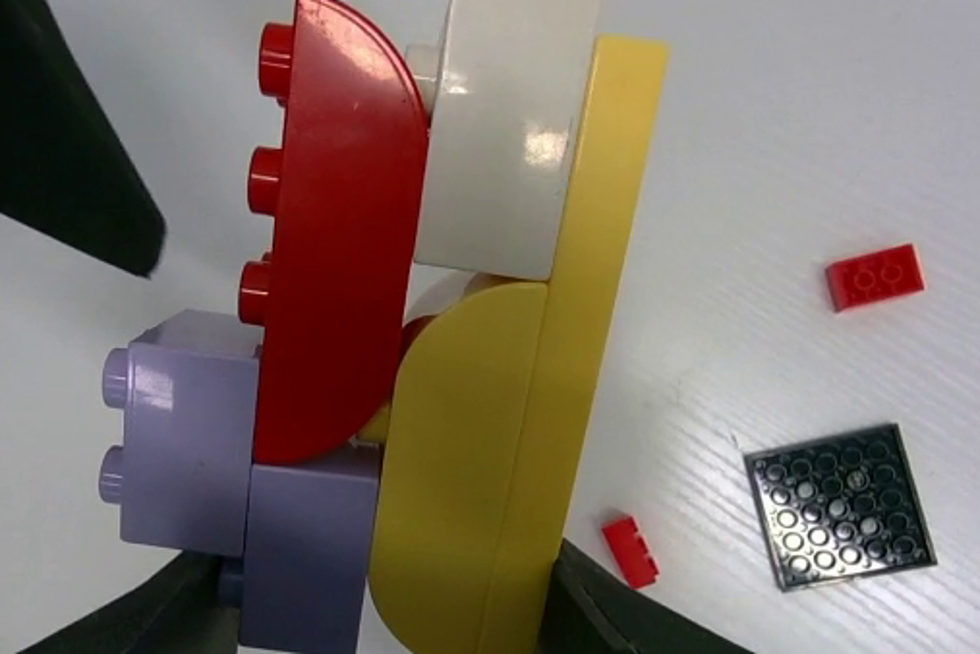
**Question:** How wide is the tiny red brick located at column 878, row 275, so I know how far to open the claw? Use a full sentence.
**Answer:** A grasp on the tiny red brick located at column 878, row 275 requires a jaw opening of about 16 mm.

**Question:** Need to know the nearer one: the tiny red brick located at column 878, row 275 or the purple brick located at column 312, row 511. Use a full sentence.
**Answer:** Comparing how far the tiny red brick located at column 878, row 275 and the purple brick located at column 312, row 511 are from the camera, the nearer is the purple brick.

**Question:** In the real world, how wide is the purple brick located at column 312, row 511? Use a full sentence.
**Answer:** The purple brick located at column 312, row 511 measures 19 mm across.

